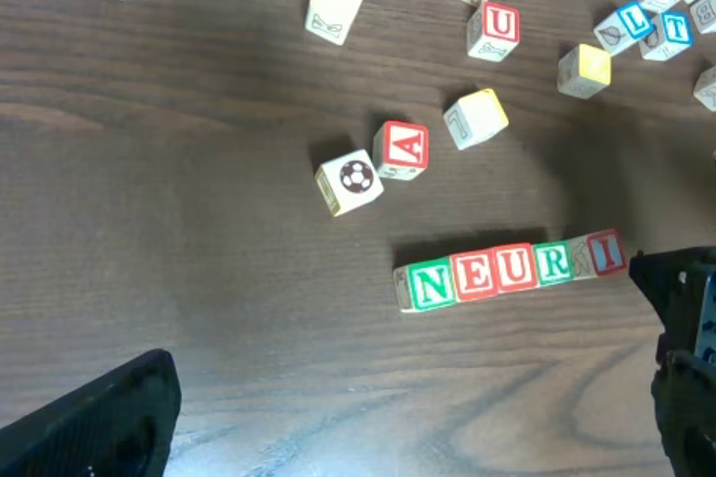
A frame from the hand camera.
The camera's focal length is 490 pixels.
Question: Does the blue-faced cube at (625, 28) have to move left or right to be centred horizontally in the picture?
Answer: left

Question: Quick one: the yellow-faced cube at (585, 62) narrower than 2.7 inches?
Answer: yes

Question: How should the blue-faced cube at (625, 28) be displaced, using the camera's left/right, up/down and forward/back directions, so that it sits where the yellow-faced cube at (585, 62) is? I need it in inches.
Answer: left 1.7 inches; down 1.5 inches; back 1.0 inches

